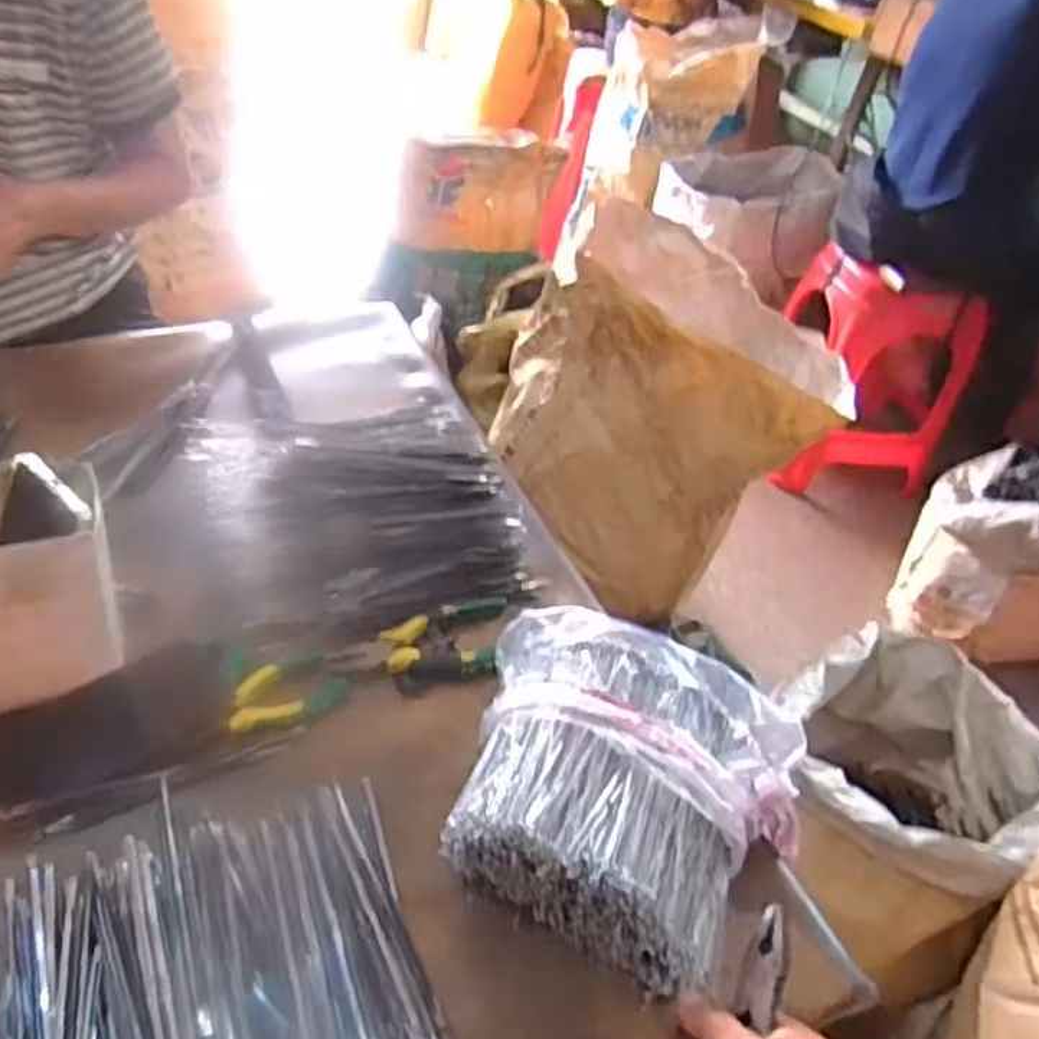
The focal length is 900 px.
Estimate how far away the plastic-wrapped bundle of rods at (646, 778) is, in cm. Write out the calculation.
Endpoints: (496, 650), (795, 827)
Actual size ≈ 22.8 cm
Apparent size = √((795 - 496)² + (827 - 650)²) = 347 px
Distance = focal length × actual size / apparent size = 900 × 22.8 / 347 = 59.1 cm
